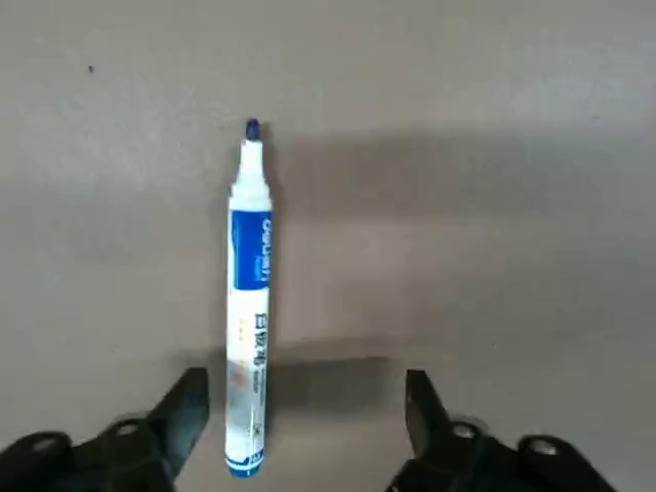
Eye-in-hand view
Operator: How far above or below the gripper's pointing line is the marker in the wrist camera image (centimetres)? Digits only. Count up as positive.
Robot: 3.1
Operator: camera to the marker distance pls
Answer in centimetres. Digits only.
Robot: 14.4
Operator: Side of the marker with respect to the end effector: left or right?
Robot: left
